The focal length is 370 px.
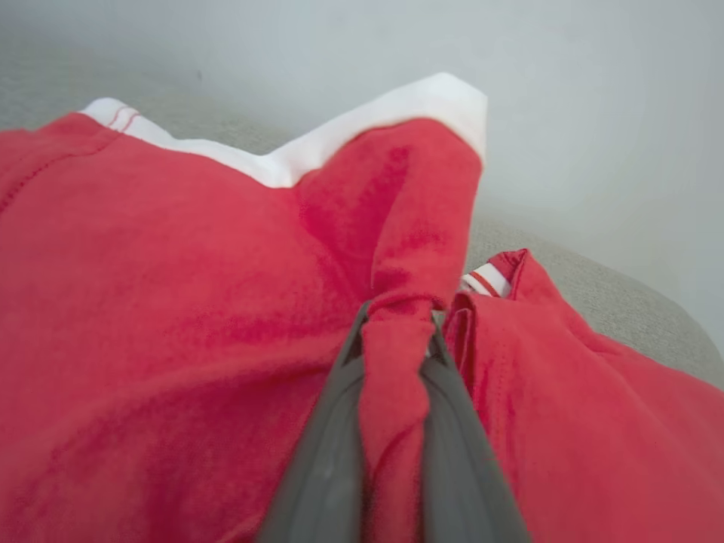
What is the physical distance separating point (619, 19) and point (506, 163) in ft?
0.472

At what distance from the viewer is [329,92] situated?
388 mm

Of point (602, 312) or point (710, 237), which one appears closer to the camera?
point (602, 312)

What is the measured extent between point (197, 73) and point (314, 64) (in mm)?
135

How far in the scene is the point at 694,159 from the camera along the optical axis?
0.310 meters

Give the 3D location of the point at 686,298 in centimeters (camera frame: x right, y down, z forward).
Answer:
(41.4, 3.2, 41.7)

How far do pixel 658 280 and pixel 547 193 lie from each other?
0.193 metres

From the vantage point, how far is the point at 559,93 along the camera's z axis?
317 mm

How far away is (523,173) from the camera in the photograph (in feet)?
1.241

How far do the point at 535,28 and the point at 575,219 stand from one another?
20.0 cm

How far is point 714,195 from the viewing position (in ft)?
1.063

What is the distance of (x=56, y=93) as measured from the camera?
0.238 metres

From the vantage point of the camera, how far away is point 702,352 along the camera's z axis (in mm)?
240

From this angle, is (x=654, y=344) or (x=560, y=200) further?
(x=560, y=200)

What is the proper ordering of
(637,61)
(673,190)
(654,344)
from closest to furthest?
(654,344) → (637,61) → (673,190)

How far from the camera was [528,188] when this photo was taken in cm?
38.9

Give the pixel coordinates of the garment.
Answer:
(149, 340)

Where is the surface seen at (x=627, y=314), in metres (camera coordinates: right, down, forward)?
(0.190, 0.030, 0.241)
